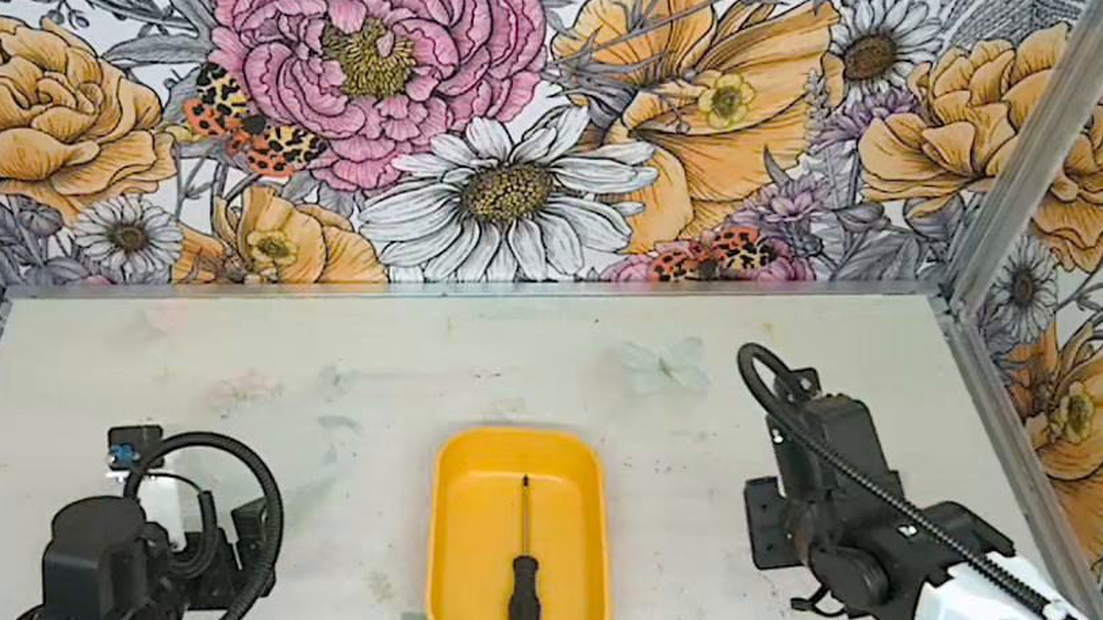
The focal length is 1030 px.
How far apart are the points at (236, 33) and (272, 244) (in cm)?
27.9
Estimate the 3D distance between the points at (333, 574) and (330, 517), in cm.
6.7
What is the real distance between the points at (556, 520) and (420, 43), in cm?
49.7
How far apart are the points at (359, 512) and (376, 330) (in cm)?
26.0
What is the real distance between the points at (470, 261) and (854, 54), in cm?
47.5
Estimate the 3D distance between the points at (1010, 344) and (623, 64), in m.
0.572
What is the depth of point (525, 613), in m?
0.942
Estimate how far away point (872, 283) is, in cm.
128.8
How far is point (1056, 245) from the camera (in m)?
1.107
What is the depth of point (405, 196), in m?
1.174
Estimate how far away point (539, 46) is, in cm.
103.7
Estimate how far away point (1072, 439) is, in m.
1.087
